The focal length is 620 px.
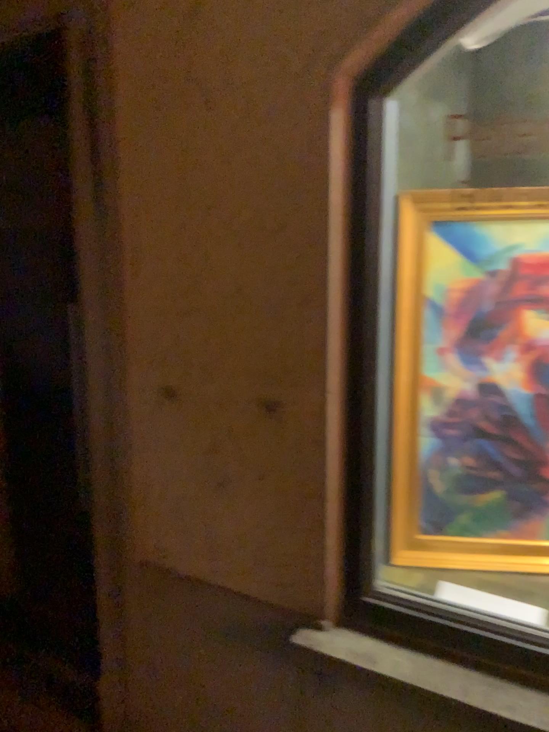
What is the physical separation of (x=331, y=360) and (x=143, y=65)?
781mm

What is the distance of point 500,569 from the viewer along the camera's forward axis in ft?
4.82

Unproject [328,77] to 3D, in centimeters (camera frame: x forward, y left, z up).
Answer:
(115, -10, 52)

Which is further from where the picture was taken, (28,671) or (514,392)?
(28,671)

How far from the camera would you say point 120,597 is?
5.39ft

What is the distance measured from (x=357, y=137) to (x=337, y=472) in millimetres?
664

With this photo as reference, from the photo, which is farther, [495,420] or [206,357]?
[495,420]

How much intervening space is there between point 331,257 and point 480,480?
28.0 inches

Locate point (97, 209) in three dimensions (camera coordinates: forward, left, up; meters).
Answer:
(1.49, 0.43, 0.36)

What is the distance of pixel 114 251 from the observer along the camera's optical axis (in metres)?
1.47

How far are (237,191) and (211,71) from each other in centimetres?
25

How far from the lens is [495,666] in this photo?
1186 mm

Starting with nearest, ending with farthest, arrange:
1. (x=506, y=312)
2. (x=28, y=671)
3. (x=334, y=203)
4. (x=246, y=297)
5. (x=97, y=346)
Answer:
(x=334, y=203) → (x=246, y=297) → (x=506, y=312) → (x=97, y=346) → (x=28, y=671)

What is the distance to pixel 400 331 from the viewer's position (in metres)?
1.50

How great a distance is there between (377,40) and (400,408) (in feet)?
2.68

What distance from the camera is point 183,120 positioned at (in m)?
1.33

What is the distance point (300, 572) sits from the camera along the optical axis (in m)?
1.35

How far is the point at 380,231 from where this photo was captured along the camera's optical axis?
128 centimetres

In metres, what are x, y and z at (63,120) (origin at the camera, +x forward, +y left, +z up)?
(1.78, 0.61, 0.69)

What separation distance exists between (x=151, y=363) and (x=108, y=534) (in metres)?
0.49

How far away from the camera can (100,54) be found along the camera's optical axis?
1.41 meters

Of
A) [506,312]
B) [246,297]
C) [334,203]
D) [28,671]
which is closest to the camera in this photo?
[334,203]

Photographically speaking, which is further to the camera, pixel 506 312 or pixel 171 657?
pixel 171 657
